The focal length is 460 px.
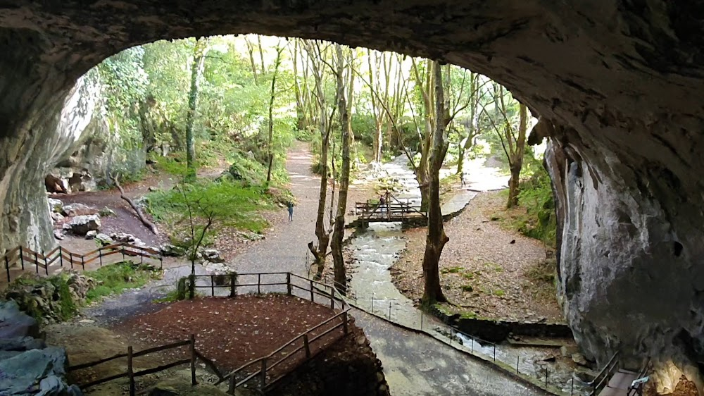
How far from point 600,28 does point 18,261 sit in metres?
15.4

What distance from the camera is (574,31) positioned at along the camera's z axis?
5.66 meters

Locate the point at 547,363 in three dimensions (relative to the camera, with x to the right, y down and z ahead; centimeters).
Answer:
(560, 473, 1314)

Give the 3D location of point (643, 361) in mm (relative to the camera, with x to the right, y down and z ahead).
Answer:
(6584, 3686, 10375)

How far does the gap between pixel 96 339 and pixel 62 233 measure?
1017 centimetres

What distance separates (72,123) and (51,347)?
37.9ft

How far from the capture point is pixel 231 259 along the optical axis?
760 inches

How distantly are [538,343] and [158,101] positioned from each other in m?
26.2

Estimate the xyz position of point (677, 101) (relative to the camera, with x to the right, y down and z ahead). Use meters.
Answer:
(4.46, -1.32, 6.29)

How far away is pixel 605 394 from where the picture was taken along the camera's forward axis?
9656mm

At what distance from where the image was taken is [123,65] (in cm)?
2020

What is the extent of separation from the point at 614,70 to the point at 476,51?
203 centimetres

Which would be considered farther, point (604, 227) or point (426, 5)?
point (604, 227)

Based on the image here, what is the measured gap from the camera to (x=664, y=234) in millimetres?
9047

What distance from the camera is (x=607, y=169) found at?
9.68 meters

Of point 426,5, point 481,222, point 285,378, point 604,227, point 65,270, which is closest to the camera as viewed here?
point 426,5

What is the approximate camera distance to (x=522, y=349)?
13875 millimetres

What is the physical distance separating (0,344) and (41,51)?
6.16m

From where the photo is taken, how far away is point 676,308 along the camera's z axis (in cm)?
930

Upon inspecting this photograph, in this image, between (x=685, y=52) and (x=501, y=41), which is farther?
(x=501, y=41)

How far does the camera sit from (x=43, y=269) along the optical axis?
44.9 ft

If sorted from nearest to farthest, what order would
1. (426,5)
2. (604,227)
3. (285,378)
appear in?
(426,5)
(285,378)
(604,227)
